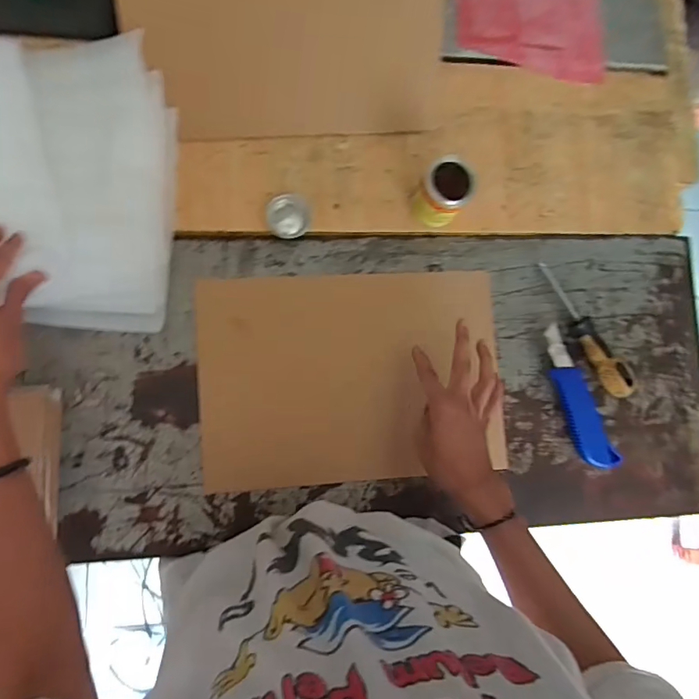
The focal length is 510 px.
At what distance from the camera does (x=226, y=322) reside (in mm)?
596

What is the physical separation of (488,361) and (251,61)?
0.412 metres

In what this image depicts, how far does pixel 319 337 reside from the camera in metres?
0.604

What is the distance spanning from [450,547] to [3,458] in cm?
38.8

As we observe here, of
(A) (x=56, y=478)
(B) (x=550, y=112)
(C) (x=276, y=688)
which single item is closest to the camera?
(C) (x=276, y=688)

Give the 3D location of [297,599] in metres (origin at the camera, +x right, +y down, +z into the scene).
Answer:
(-0.033, 0.160, 0.315)

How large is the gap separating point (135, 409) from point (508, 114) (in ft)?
1.816

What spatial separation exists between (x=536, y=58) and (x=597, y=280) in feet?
0.944

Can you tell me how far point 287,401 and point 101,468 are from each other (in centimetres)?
21.4

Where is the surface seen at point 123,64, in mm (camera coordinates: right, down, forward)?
(-221, -277, 504)

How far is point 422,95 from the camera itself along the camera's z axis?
0.609 m

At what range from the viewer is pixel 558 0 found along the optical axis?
69.0cm

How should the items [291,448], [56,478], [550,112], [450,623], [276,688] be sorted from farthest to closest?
[550,112]
[291,448]
[56,478]
[450,623]
[276,688]

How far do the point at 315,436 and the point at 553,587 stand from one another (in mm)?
285

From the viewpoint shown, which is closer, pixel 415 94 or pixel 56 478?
pixel 56 478

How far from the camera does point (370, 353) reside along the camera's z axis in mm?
588

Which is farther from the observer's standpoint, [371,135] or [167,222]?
[371,135]

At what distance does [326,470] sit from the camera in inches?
23.00

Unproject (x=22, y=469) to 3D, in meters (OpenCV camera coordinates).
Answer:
(-0.268, 0.098, 0.396)

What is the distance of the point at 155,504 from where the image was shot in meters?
0.514

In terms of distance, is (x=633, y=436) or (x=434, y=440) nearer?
(x=434, y=440)

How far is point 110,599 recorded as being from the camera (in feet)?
3.903

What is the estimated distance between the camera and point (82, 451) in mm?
508
